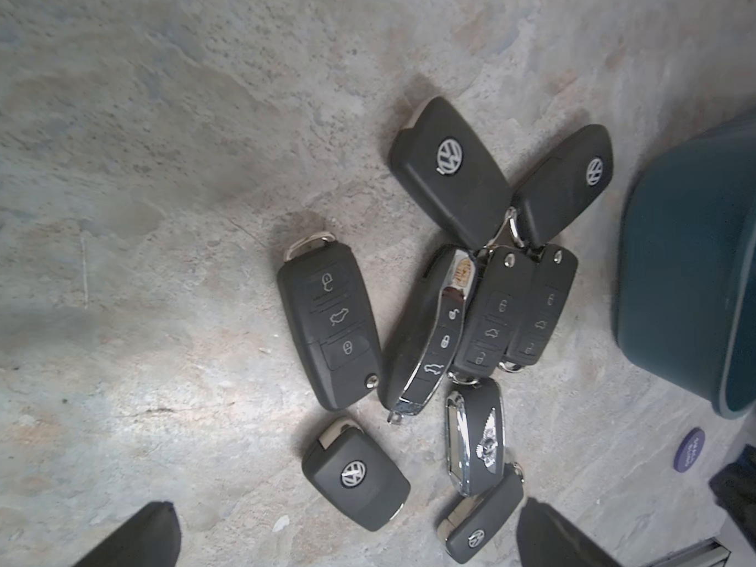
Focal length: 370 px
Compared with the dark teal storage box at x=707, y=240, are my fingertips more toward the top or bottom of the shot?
Bottom

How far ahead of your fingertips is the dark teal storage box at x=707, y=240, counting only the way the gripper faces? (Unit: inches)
4.6in

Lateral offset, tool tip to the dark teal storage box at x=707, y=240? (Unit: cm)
Right: 18.1cm

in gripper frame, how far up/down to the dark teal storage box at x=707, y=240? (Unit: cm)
Up: 3.2cm

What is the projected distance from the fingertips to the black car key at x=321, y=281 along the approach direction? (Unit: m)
0.065m

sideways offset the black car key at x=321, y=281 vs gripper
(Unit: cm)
Left: 1.1cm

